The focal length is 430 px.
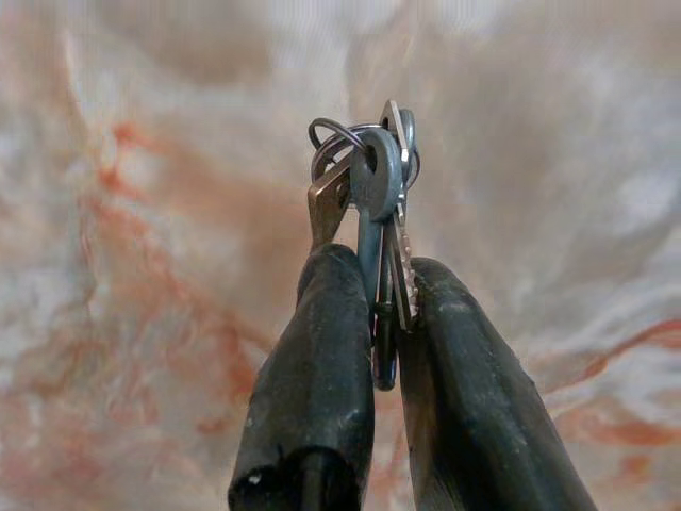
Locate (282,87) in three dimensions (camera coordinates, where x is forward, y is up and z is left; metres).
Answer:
(0.147, 0.056, 0.018)

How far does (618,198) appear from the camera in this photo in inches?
6.45

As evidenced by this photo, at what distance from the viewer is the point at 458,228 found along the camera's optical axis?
0.176 metres

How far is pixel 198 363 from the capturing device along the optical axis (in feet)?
0.795

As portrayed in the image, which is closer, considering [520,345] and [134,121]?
[134,121]

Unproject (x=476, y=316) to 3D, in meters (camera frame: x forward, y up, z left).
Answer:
(0.070, -0.011, -0.024)

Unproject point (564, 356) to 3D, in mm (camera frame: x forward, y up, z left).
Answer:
(220, -55, -121)

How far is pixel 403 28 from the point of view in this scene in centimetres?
13.4

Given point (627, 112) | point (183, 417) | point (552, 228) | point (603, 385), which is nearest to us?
point (627, 112)

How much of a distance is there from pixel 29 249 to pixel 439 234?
7.39 inches

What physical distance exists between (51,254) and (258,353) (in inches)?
4.37

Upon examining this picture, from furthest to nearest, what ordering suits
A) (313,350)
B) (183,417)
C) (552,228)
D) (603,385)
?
(183,417) > (603,385) > (552,228) > (313,350)

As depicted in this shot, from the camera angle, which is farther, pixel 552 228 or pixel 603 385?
pixel 603 385

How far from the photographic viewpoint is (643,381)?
0.229 metres

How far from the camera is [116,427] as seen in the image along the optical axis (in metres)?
0.291

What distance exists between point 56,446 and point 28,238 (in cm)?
20.2

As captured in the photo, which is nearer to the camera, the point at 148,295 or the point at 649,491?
the point at 148,295

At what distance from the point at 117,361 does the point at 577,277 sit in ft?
0.809

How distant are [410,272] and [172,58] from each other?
4.57 inches

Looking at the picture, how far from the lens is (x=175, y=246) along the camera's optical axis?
19.2cm

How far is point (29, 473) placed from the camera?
1.126 ft

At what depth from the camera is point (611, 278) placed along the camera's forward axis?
0.187m

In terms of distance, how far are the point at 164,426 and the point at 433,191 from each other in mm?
240
